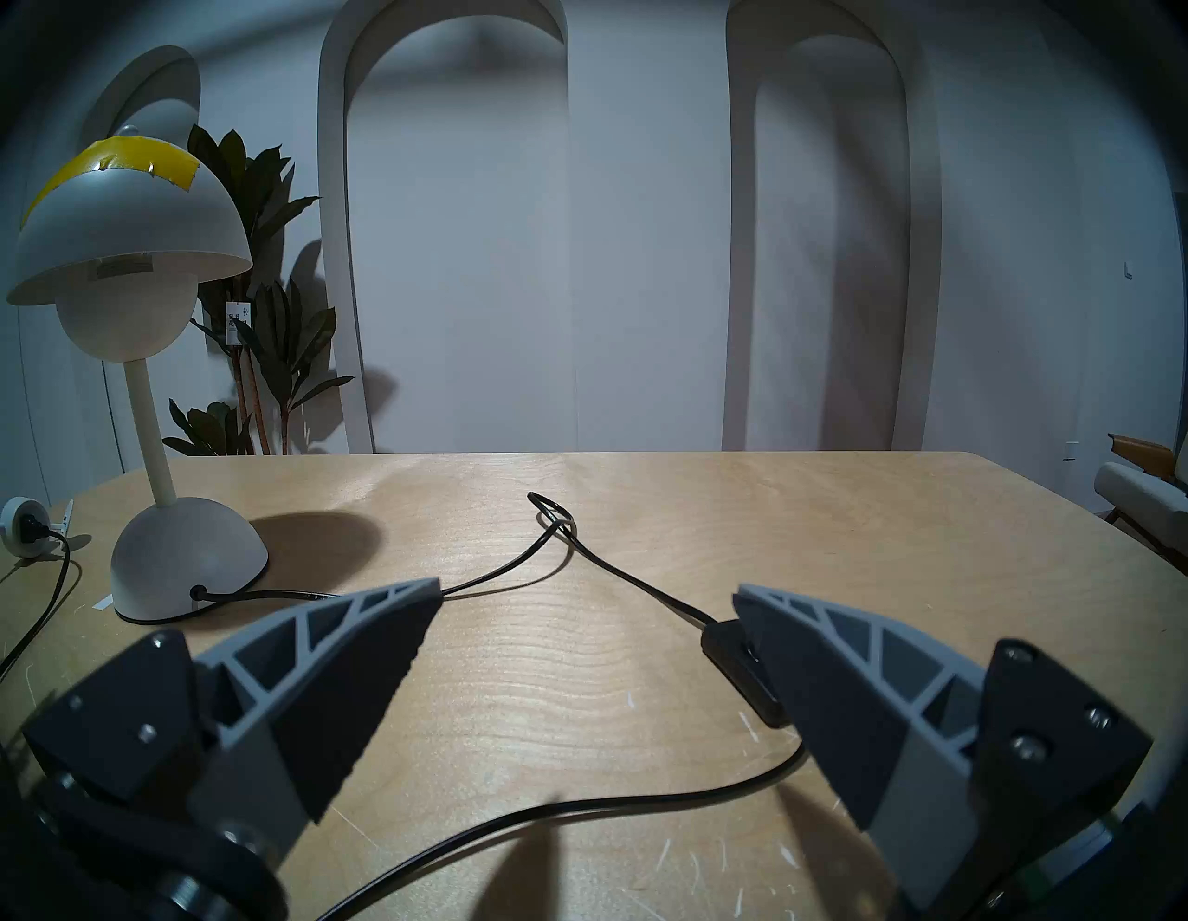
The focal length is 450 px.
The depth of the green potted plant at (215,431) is 1.21 m.
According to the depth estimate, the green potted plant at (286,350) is 1.35 m from the camera.
